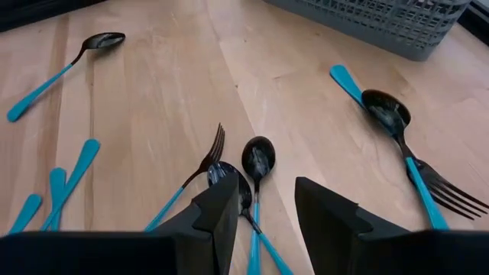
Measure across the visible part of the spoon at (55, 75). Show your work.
True size ≈ 18.4 cm
Endpoints: (8, 111), (115, 32)
Size in the image = √((115 - 8)² + (111 - 32)²) = 133 px
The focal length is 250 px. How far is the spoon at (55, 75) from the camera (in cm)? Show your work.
Depth = focal length × true size / size in the image = 250 × 18.4 / 133 = 34.6 cm
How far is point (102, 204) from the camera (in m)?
0.258
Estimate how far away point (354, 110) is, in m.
0.275
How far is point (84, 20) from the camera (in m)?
0.437
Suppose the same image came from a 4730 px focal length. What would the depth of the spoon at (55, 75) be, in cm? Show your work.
Depth = focal length × true size / size in the image = 4730 × 18.4 / 133 = 654.4 cm
